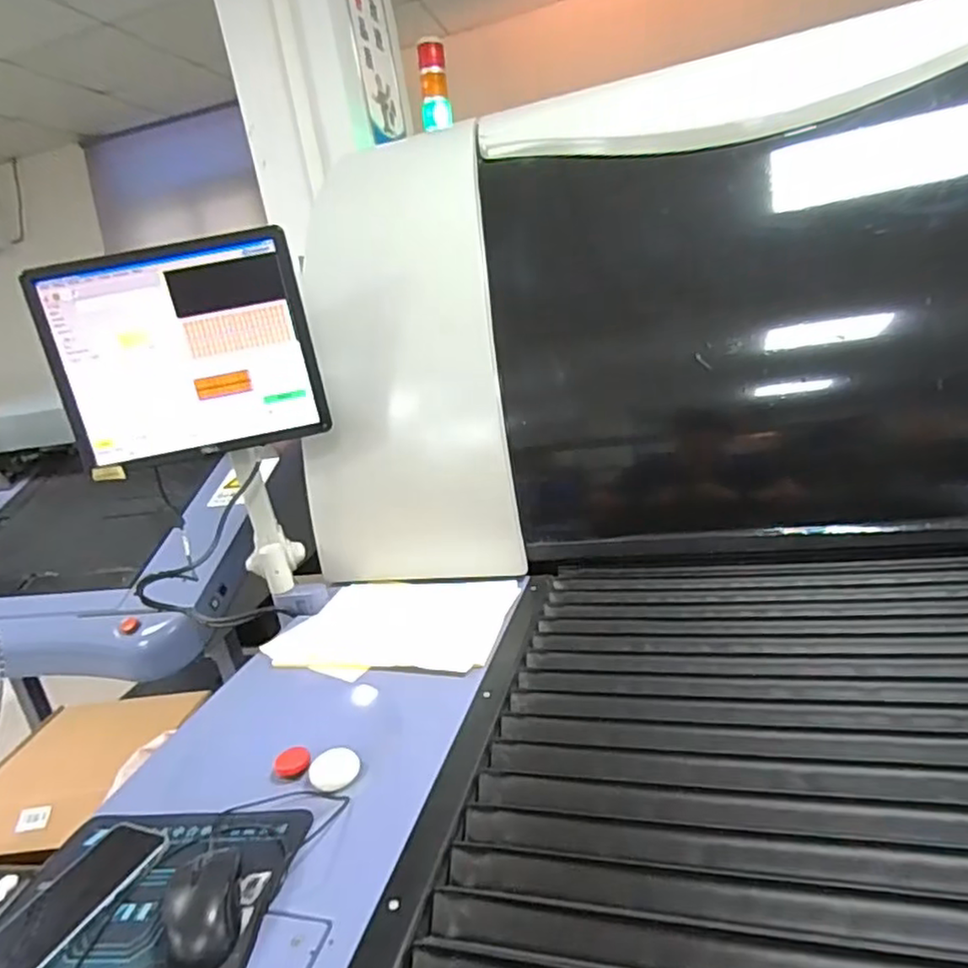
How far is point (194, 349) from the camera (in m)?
0.940
